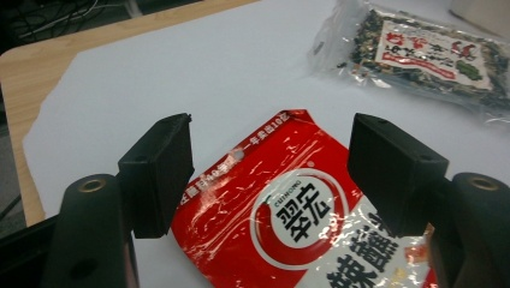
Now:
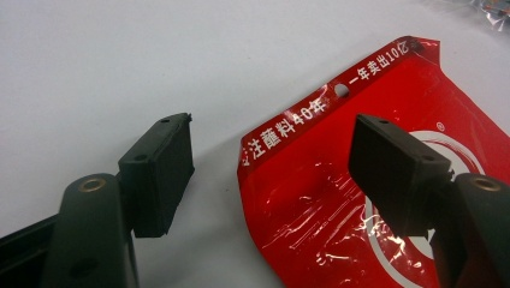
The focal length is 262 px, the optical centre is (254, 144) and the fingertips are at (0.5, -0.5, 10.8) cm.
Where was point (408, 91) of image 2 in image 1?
[287, 145]
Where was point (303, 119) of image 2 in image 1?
[213, 177]
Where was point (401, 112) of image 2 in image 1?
[281, 160]
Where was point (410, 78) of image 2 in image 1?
[289, 136]
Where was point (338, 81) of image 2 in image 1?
[237, 148]
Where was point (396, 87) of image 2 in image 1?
[278, 144]
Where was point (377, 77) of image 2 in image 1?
[264, 141]
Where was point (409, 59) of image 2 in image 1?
[289, 123]
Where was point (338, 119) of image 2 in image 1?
[236, 174]
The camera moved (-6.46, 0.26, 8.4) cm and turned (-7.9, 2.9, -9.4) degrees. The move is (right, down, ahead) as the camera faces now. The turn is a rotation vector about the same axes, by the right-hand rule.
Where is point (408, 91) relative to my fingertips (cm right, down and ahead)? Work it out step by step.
In image 1: (287, 145)
Lens distortion: small
Without the rotation = (287, 145) rotated by (7.9, -2.9, 9.4) degrees = (276, 113)
Shift in x = 276 - 408 = -132 px
Pixels from centre = 276 - 254 = 22 px
Depth = (focal length · move right - pixels from centre · move ahead) / shift = (262 · (-6.46) - 22 · 8.4) / (-132) = (-1692.52 - 184.8) / (-132) = -1877.32 / (-132) = 14.2 cm
Right of the camera = (x - centre x) · depth / focal length = (408 - 254) · 14.2 / 262 = 8.3 cm
Down from the camera = (y - centre y) · depth / focal length = (91 - 144) · 14.2 / 262 = -2.9 cm
Offset = (right, down, depth) - fingertips = (8.3, -2.9, 14.2) - (0.5, -0.5, 10.8) = (7.8, -2.4, 3.4) cm
Between the fingers? no
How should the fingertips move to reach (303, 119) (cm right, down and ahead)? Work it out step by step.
In image 1: (213, 177)
Lens distortion: small
Without the rotation = (213, 177) rotated by (7.9, -2.9, 9.4) degrees = (198, 133)
Shift in x = 198 - 303 = -105 px
Pixels from centre = 198 - 254 = -56 px
Depth = (focal length · move right - pixels from centre · move ahead) / shift = (262 · (-6.46) - (-56) · 8.4) / (-105) = (-1692.52 - (-470.4)) / (-105) = -1222.12 / (-105) = 11.6 cm
Right of the camera = (x - centre x) · depth / focal length = (303 - 254) · 11.6 / 262 = 2.2 cm
Down from the camera = (y - centre y) · depth / focal length = (119 - 144) · 11.6 / 262 = -1.1 cm
Offset = (right, down, depth) - fingertips = (2.2, -1.1, 11.6) - (0.5, -0.5, 10.8) = (1.7, -0.6, 0.8) cm
Between the fingers? maybe
